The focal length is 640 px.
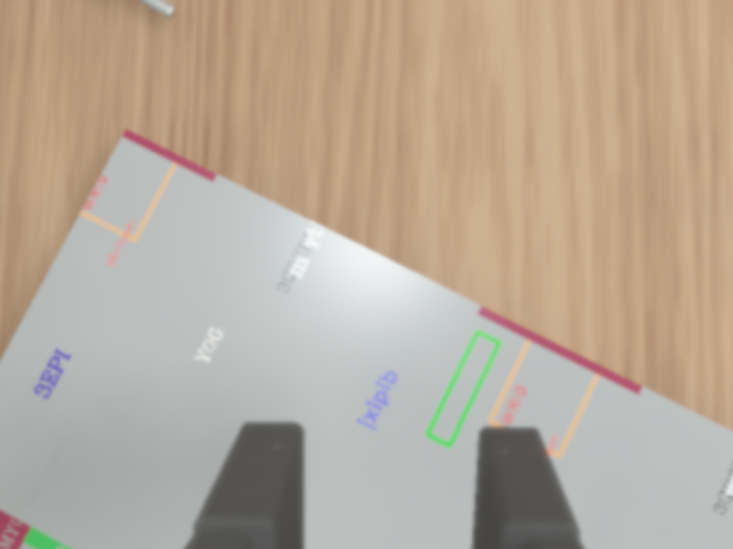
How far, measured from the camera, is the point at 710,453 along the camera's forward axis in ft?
0.504

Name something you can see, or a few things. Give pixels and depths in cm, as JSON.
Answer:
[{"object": "book", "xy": [390, 453], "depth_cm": 16.2}]

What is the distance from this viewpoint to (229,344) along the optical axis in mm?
167

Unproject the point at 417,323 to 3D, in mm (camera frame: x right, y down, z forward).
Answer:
(13, 12, 162)

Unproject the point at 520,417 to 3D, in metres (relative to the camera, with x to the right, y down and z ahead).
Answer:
(0.039, 0.036, 0.159)

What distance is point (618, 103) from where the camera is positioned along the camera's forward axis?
0.170 m

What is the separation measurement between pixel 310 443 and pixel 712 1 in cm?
16.3

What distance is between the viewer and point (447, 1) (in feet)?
0.576

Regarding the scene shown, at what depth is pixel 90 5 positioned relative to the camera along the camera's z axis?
0.186 m

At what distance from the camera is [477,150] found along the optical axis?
17.4 cm

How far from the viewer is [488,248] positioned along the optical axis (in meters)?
0.173

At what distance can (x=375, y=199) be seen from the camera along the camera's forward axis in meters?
0.176
